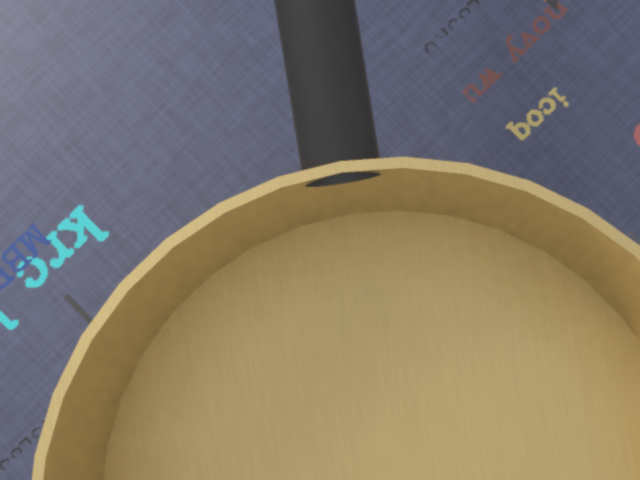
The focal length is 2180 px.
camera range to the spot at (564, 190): 70 centimeters
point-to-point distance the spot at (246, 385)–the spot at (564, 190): 12 centimeters
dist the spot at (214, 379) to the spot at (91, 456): 5 centimeters
